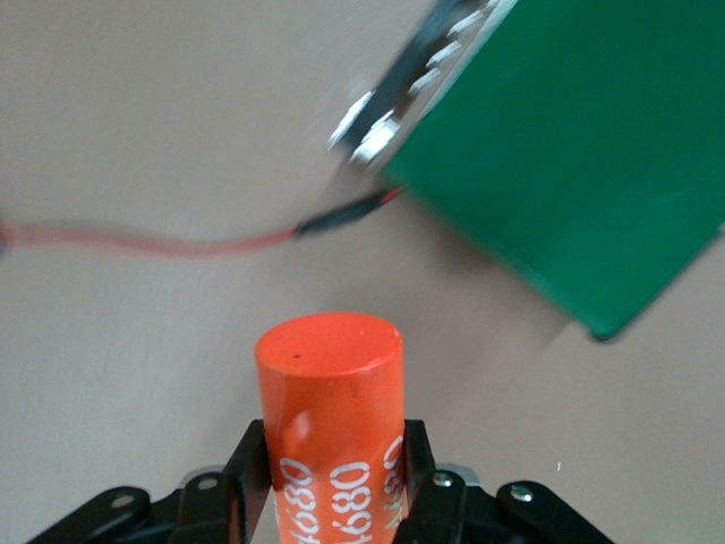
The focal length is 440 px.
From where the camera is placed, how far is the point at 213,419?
12.82 inches

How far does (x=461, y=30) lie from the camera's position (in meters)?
0.196

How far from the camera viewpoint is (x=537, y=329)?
0.303 m

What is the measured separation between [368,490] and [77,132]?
0.265 metres

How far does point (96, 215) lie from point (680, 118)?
0.324 m

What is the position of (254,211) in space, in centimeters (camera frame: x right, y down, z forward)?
(-7.1, -4.1, 27.8)

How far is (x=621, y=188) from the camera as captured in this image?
8.01 inches

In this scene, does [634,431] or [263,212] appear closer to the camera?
[263,212]

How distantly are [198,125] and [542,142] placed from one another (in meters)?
0.193

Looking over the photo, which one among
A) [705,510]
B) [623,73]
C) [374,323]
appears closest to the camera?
[374,323]

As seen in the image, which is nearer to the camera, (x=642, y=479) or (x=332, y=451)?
(x=332, y=451)

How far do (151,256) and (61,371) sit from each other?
0.116 meters

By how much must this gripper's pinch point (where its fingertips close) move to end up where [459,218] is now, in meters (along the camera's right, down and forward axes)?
(0.056, -0.091, 0.049)

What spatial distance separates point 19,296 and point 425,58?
0.987 feet

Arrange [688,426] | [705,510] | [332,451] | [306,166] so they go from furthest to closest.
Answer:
[705,510]
[688,426]
[306,166]
[332,451]

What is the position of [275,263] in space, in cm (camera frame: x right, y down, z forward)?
(-5.9, -0.9, 28.8)

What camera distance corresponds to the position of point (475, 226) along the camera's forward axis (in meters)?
0.214

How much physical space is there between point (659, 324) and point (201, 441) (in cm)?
34.3

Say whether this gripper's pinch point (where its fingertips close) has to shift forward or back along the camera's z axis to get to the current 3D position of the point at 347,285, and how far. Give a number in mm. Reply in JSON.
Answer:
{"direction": "forward", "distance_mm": 129}

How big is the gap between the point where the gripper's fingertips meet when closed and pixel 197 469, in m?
0.229

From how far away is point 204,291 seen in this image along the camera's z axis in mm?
294

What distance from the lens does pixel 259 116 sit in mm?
260

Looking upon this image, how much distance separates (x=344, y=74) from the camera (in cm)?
25.3

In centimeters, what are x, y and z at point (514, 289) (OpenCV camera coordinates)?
(10.0, 0.8, 29.4)

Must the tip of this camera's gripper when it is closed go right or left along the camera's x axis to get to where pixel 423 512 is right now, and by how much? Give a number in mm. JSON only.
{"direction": "right", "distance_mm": 23}

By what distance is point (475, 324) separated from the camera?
0.302 meters

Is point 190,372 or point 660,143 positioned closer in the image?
point 660,143
